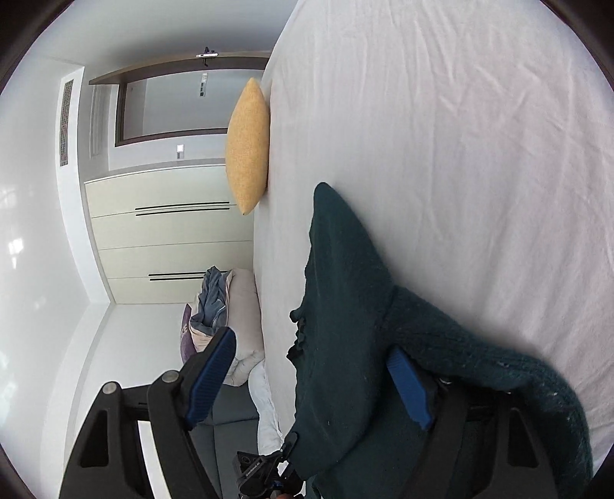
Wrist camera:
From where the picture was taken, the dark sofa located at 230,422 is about 134.2 centimeters away.
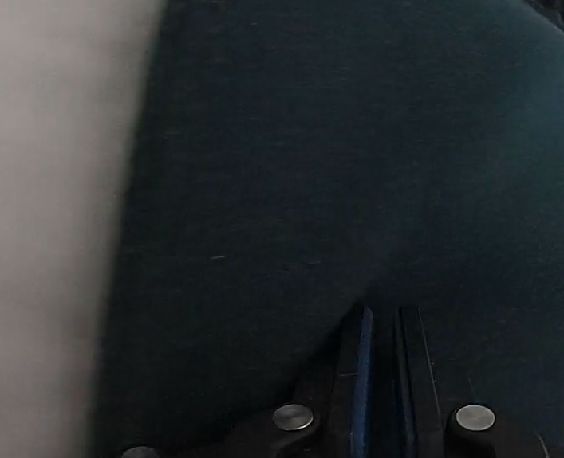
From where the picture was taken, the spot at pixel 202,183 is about 10.8 centimeters away.
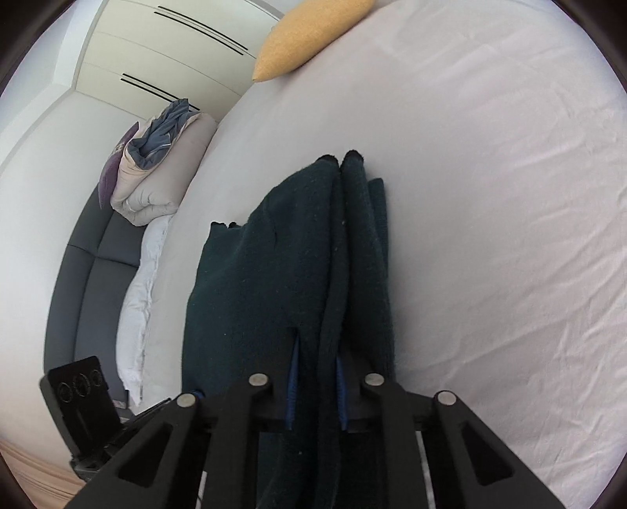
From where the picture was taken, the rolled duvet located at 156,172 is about 95.3 centimeters away.
